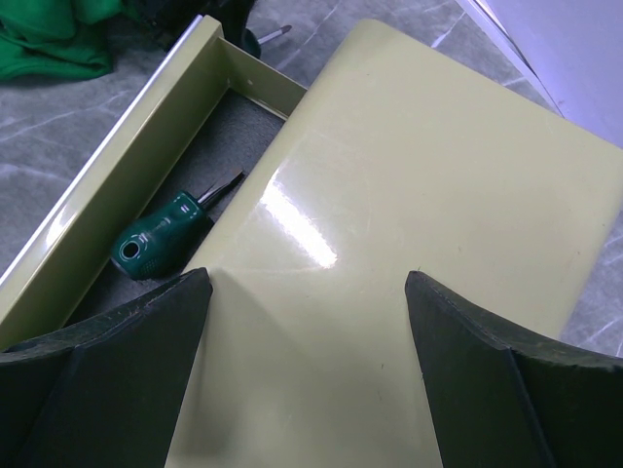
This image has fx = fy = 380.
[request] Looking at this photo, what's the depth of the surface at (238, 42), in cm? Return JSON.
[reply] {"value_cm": 28.9}
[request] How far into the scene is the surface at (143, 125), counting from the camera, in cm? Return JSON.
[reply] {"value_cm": 20.6}
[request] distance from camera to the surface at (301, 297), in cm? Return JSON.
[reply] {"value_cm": 15.0}
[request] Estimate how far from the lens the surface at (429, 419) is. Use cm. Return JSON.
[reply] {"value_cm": 14.2}
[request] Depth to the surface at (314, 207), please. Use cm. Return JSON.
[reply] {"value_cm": 15.7}
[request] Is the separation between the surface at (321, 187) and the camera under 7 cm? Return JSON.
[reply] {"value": false}
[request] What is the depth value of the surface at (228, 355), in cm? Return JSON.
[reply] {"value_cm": 14.7}
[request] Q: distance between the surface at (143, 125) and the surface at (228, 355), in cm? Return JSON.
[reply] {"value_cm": 13.5}
